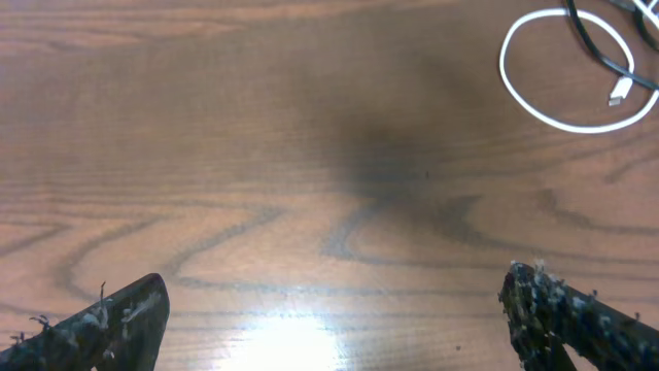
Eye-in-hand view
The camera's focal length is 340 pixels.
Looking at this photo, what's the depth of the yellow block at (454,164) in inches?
No yellow block in view, so I can't say.
The spot at (54,194) and the small plug at (620,93): distance in inches?
Approx. 19.5 inches.
